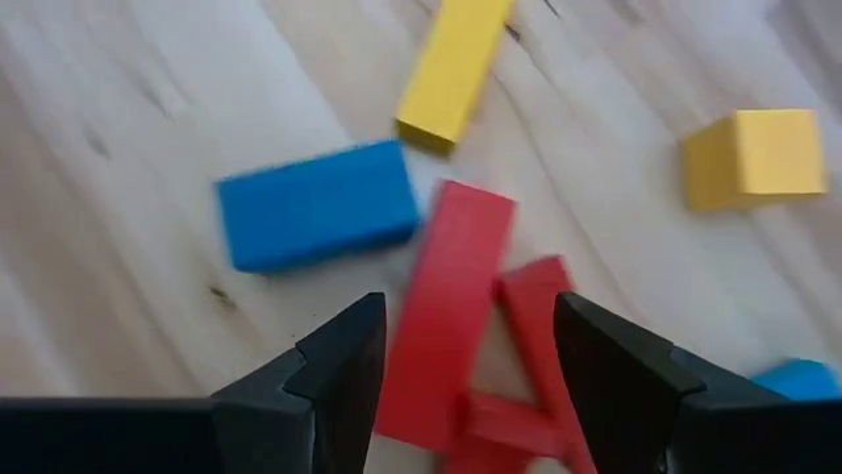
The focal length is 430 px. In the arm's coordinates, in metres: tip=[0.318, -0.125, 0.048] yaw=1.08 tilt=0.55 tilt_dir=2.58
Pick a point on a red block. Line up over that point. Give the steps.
Red block: pixel (449, 302)
Where the gripper would land: (453, 314)
Error right in the image ≈ -0.002 m
Error up in the image ≈ 0.004 m
Image right, in the arm's axes = (cos(yaw), sin(yaw)) = (cos(1.08), sin(1.08)) = (0.471, 0.882)
Image up, in the arm's axes = (-sin(yaw), cos(yaw)) = (-0.882, 0.471)
Move = error right * image right + error up * image up = -0.002 * (0.471, 0.882) + 0.004 * (-0.882, 0.471) = (-0.004, 0.000) m
New position = tip + move = (0.318, -0.125) + (-0.004, 0.000) = (0.314, -0.125) m
Length of the move = sqrt((-0.004)^2 + 0.000^2) = 0.004 m
Lined up already (within 0.02 m)? 0.004 < 0.02, so yes
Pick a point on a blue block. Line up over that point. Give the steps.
Blue block: pixel (322, 208)
Where the gripper would land: (453, 314)
Error right in the image ≈ -0.042 m
Error up in the image ≈ 0.032 m
Image right, in the arm's axes = (cos(yaw), sin(yaw)) = (cos(1.08), sin(1.08)) = (0.471, 0.882)
Image up, in the arm's axes = (-sin(yaw), cos(yaw)) = (-0.882, 0.471)
Move = error right * image right + error up * image up = -0.042 * (0.471, 0.882) + 0.032 * (-0.882, 0.471) = (-0.048, -0.022) m
New position = tip + move = (0.318, -0.125) + (-0.048, -0.022) = (0.270, -0.147) m
Length of the move = sqrt((-0.048)^2 + (-0.022)^2) = 0.053 m
Lined up already (within 0.02 m)? 0.053 >= 0.02, so no
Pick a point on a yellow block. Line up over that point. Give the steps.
Yellow block: pixel (451, 67)
Where the gripper would land: (453, 314)
Error right in the image ≈ 0.000 m
Error up in the image ≈ 0.089 m
Image right, in the arm's axes = (cos(yaw), sin(yaw)) = (cos(1.08), sin(1.08)) = (0.471, 0.882)
Image up, in the arm's axes = (-sin(yaw), cos(yaw)) = (-0.882, 0.471)
Move = error right * image right + error up * image up = 0.000 * (0.471, 0.882) + 0.089 * (-0.882, 0.471) = (-0.078, 0.042) m
New position = tip + move = (0.318, -0.125) + (-0.078, 0.042) = (0.240, -0.083) m
Length of the move = sqrt((-0.078)^2 + 0.042^2) = 0.089 m
Lined up already (within 0.02 m)? 0.089 >= 0.02, so no
